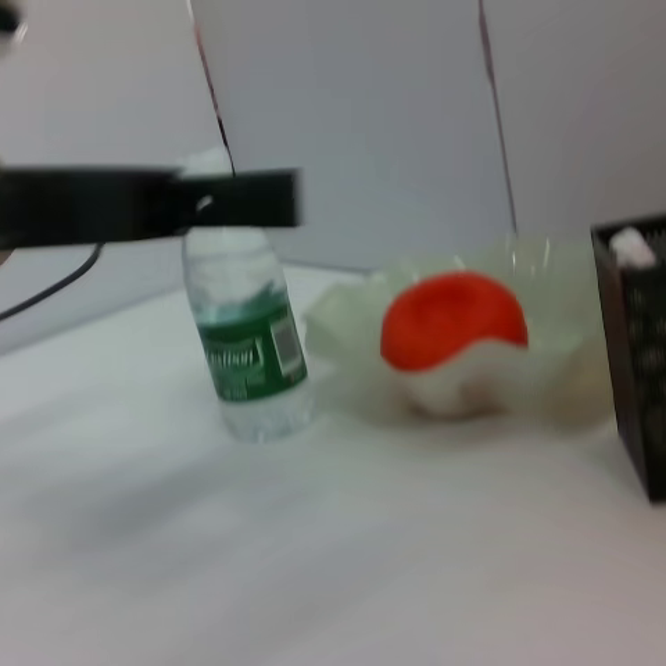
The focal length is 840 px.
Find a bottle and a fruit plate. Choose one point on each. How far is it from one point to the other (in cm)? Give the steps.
Bottle: at (236, 283), depth: about 48.8 cm
Fruit plate: at (550, 378), depth: about 43.8 cm
Offset in the image plane: about 17.2 cm
Depth offset = 48.8 - 43.8 = 5.0 cm
Distance = sqrt(offset in the image plane^2 + depth offset^2) = sqrt(17.2^2 + 5.0^2) = 17.9 cm
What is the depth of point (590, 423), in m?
0.443
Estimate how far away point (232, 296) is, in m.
0.489
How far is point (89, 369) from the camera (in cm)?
76.0
